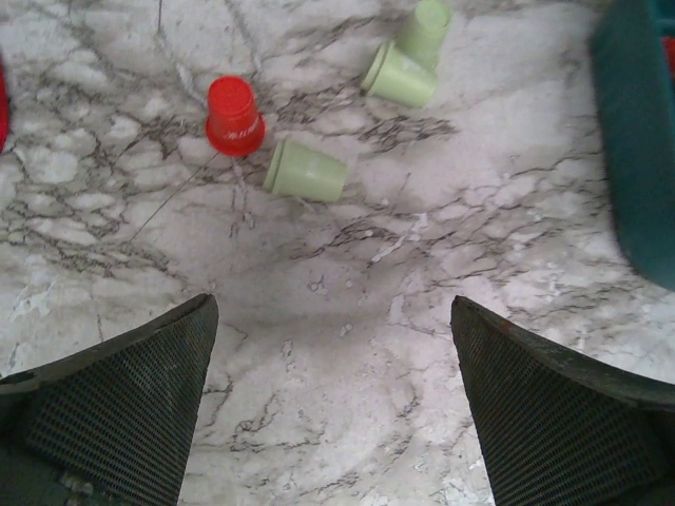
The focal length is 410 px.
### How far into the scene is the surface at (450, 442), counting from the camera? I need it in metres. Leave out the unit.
0.23

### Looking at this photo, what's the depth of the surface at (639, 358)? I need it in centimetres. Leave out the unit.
25

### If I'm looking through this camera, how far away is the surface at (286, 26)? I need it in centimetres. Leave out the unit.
29

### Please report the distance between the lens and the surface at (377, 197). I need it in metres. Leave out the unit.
0.26

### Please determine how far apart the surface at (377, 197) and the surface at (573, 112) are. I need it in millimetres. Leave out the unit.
163

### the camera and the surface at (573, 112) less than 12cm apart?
No

